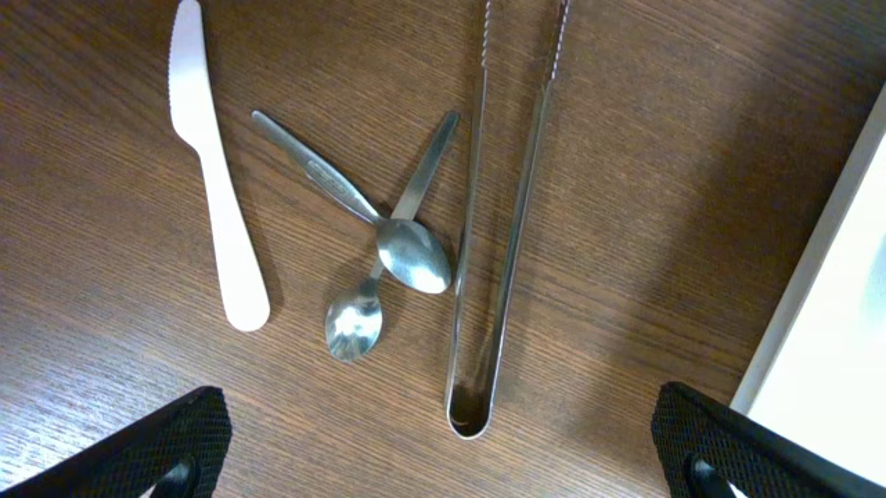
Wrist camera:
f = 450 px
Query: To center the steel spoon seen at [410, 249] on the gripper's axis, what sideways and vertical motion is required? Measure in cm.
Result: 1.6 centimeters left, 2.5 centimeters down
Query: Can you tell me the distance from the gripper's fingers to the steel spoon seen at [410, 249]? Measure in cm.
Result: 13.2 centimeters
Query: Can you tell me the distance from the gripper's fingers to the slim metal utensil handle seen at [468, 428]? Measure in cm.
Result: 14.8 centimeters
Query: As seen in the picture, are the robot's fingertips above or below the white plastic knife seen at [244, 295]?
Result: below
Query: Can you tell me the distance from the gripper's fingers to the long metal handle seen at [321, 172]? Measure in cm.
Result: 16.6 centimeters
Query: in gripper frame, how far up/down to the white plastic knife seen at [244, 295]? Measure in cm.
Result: 4.7 centimeters down
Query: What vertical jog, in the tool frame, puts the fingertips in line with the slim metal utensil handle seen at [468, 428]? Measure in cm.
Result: 11.1 centimeters down
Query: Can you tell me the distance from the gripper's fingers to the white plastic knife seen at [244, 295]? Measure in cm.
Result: 16.3 centimeters
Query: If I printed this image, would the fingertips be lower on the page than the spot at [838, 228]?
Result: yes
